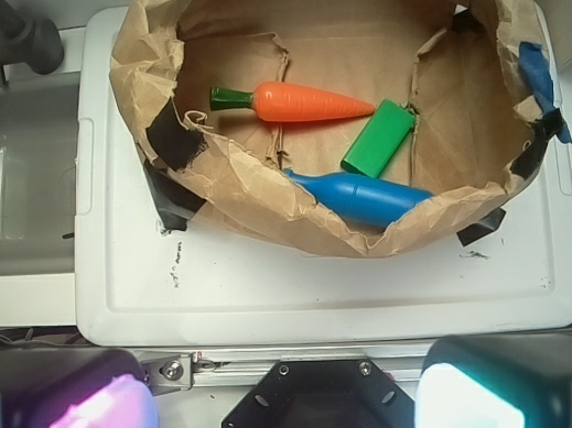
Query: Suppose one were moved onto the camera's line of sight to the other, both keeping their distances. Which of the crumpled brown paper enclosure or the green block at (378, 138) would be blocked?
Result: the green block
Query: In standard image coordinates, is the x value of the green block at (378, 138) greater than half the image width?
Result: yes
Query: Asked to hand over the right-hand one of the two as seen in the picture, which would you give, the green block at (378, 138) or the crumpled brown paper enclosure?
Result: the green block
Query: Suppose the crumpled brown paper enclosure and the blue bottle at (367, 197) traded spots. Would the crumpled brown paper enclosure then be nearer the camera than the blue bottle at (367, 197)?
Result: no
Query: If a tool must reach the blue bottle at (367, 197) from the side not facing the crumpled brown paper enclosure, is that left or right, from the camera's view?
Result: right
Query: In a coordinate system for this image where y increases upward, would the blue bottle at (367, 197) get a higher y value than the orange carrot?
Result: no
